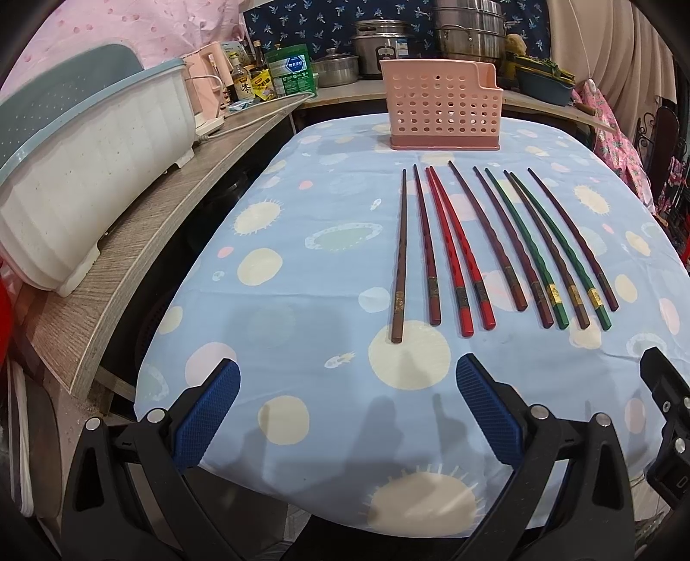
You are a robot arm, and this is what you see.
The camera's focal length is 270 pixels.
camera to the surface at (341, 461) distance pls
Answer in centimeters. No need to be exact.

About 13 cm.

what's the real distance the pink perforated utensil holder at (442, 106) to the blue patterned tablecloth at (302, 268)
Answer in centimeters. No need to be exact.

About 31 cm.

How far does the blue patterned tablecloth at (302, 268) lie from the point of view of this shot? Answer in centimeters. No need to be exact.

About 24 cm.

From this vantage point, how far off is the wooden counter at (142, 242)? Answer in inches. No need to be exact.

About 8 in.

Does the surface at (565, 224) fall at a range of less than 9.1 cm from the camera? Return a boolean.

False

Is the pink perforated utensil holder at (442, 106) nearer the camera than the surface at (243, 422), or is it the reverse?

The surface at (243, 422).

